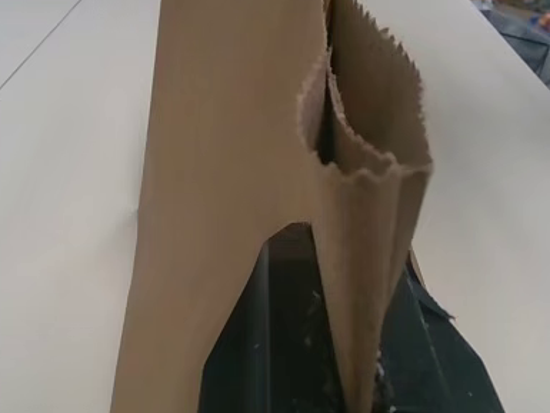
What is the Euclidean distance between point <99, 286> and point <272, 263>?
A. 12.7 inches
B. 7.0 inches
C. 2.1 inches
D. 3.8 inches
B

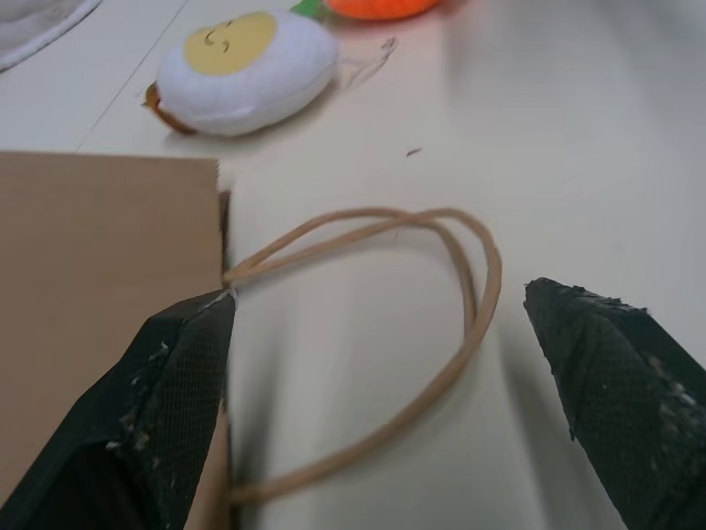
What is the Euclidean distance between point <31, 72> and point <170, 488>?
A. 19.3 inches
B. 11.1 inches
A

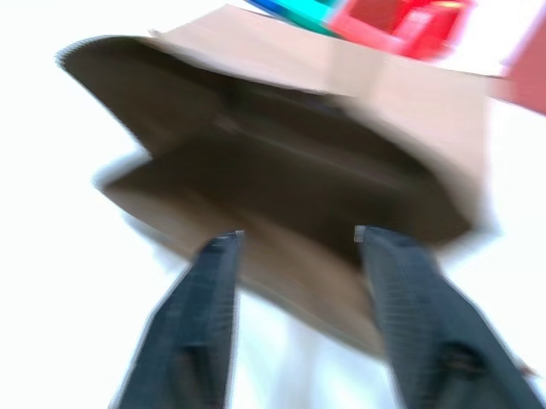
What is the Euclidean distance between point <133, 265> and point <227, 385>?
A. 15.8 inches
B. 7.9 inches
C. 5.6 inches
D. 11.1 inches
C

